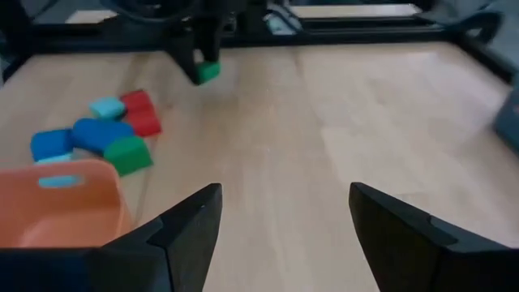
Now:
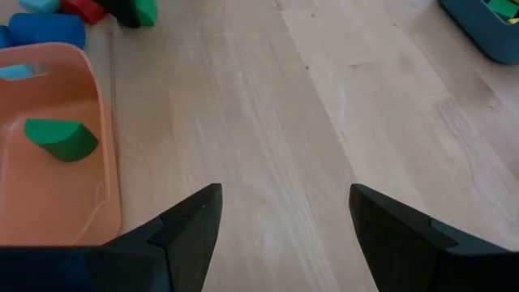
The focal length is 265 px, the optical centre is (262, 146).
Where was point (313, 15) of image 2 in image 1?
[353, 135]
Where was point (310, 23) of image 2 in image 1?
[349, 142]
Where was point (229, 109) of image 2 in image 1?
[252, 235]
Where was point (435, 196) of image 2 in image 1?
out of view
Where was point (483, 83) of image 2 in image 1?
out of view
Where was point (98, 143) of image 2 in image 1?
hidden
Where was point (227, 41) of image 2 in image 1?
[262, 156]
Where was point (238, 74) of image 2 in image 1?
[268, 194]
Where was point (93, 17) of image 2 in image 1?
[142, 123]
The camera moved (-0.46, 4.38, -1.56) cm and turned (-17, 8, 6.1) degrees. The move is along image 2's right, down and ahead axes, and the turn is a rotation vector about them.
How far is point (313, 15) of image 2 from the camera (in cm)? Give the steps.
In image 1: (353, 135)
Lens distortion: small
Corrected for the turn = (353, 135) rotated by (17, -8, -6.1) degrees = (311, 47)
Shift in y = 47 - 15 = 32 px
Pixels from centre = 47 - 146 = -99 px
Depth = (focal length * move down - pixels from centre * move ahead) / shift = (265 * 4.38 - (-99) * (-1.56)) / 32 = (1160.7 - 154.44) / 32 = 1006.26 / 32 = 31.4 cm
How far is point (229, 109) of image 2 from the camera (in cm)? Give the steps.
In image 1: (252, 235)
Lens distortion: small
Corrected for the turn = (252, 235) rotated by (17, -8, -6.1) degrees = (221, 156)
Shift in y = 156 - 109 = 47 px
Pixels from centre = 156 - 146 = 10 px
Depth = (focal length * move down - pixels from centre * move ahead) / shift = (265 * 4.38 - 10 * (-1.56)) / 47 = (1160.7 - (-15.6)) / 47 = 1176.3 / 47 = 25.0 cm
